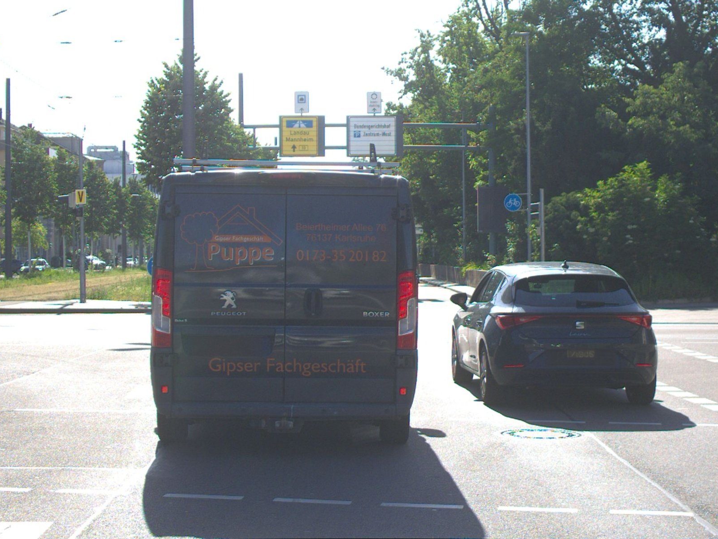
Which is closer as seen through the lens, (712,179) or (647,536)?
(647,536)

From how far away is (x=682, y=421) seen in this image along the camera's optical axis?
1431cm

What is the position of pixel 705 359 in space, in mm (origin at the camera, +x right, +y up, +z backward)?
(4932, -1269, -21915)

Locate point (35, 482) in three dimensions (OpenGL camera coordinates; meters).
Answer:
(-2.18, -1.43, -10.40)

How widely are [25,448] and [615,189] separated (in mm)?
37937

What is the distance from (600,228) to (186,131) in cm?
1316

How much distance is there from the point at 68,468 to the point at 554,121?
45.8 m

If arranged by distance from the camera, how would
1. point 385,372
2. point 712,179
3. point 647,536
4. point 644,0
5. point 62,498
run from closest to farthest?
point 647,536 < point 62,498 < point 385,372 < point 712,179 < point 644,0

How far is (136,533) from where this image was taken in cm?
860

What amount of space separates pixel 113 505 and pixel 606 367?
656 centimetres

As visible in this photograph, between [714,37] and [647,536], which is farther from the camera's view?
[714,37]

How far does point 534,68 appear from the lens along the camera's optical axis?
196 feet

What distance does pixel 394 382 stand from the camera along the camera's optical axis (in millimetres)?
11314

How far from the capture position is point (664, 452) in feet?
39.4

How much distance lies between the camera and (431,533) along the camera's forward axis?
29.1 feet

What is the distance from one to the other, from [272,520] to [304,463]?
87.3 inches

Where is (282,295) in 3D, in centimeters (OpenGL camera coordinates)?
(-56, -19, -1127)

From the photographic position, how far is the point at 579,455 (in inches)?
475

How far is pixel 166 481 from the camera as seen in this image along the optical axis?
10.6m

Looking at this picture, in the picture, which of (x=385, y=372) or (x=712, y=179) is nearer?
(x=385, y=372)

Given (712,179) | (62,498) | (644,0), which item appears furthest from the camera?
(644,0)

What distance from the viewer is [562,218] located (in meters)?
48.9

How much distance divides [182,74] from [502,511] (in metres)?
40.8
